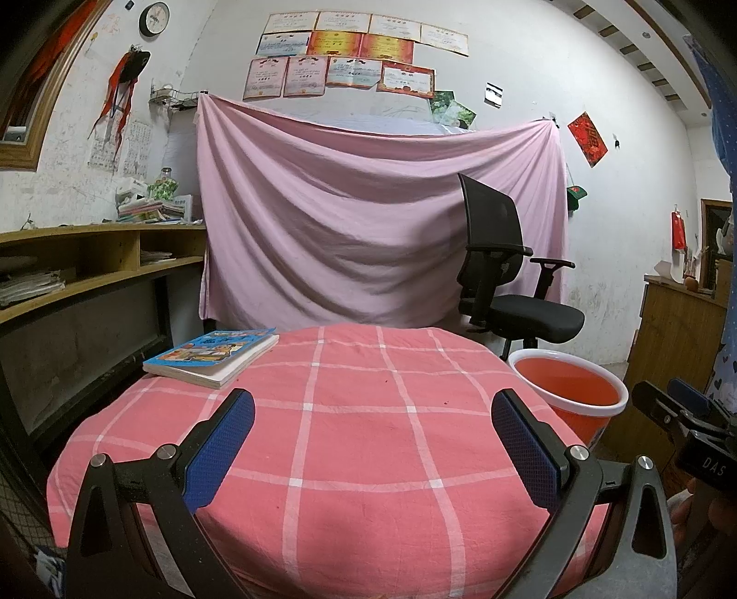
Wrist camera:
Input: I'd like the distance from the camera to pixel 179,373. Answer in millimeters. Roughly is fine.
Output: That's 285 mm.
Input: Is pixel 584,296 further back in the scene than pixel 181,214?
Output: yep
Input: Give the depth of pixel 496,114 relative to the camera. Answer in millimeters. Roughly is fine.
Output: Looks like 1133 mm.
